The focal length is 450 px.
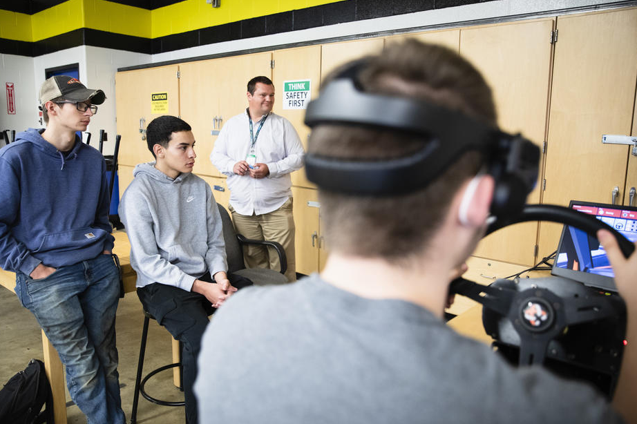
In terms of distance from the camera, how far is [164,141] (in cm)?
212

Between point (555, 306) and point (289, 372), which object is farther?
point (555, 306)

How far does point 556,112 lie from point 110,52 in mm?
5383

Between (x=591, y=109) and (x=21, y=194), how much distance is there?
2.86 metres

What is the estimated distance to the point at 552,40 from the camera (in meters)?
2.63

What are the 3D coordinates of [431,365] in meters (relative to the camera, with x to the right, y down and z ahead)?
(0.10, 0.14, 0.41)

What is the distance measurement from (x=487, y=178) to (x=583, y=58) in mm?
2569

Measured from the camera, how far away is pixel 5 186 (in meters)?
1.68

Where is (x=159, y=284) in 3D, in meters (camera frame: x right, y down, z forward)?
(-0.70, 0.32, 2.01)

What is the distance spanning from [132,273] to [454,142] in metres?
2.06

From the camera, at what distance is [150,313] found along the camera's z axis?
2062 millimetres

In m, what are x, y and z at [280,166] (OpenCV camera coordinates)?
(-0.28, -0.34, 3.32)

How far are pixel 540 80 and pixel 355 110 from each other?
2.69 m

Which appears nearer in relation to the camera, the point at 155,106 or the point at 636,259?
the point at 636,259

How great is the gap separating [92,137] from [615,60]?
18.9 ft

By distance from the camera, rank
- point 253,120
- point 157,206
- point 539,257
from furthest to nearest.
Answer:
point 253,120
point 539,257
point 157,206

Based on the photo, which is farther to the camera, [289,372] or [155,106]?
[155,106]

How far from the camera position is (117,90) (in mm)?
5736

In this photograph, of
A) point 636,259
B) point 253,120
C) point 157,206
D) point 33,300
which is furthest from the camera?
point 253,120

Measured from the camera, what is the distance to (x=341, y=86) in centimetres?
47

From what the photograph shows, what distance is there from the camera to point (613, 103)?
248cm

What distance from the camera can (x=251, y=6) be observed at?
4.81m

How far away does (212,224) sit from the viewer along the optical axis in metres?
2.30
